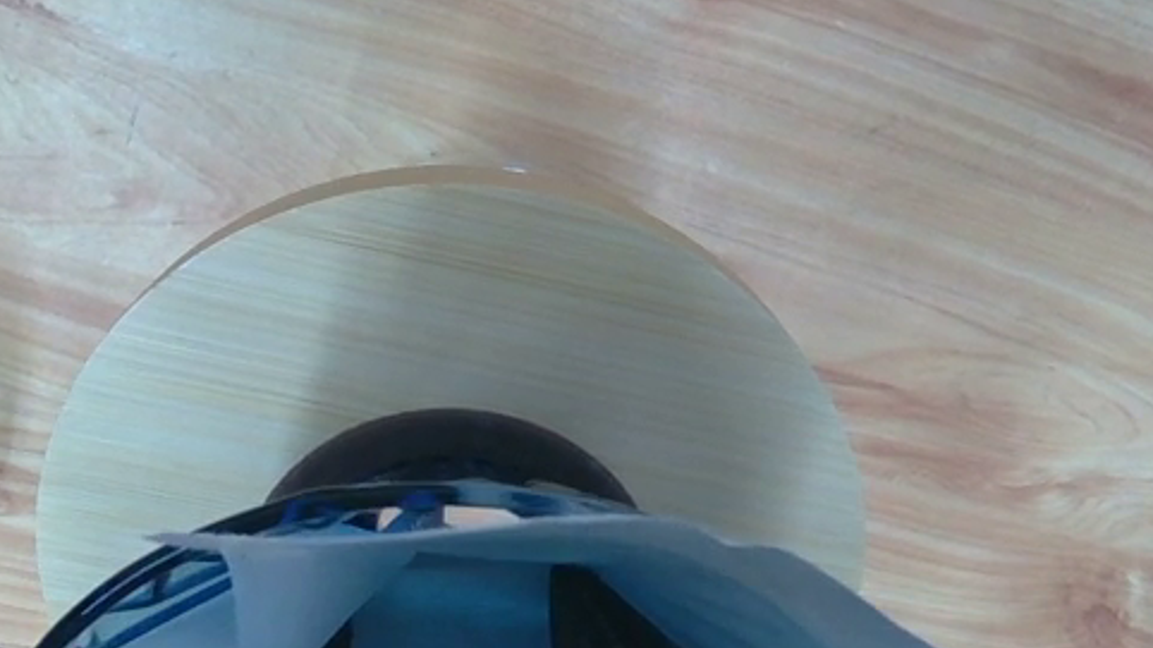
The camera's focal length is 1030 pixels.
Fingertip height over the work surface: 14.5 centimeters
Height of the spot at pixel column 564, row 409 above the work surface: 14.6 centimeters
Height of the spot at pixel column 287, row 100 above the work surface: 0.0 centimeters
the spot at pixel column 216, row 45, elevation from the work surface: 0.0 centimeters
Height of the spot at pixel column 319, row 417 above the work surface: 14.6 centimeters
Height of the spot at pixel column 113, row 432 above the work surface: 14.5 centimeters
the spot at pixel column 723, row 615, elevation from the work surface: 18.9 centimeters
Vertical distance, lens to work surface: 27.0 centimeters
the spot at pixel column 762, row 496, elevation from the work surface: 14.6 centimeters
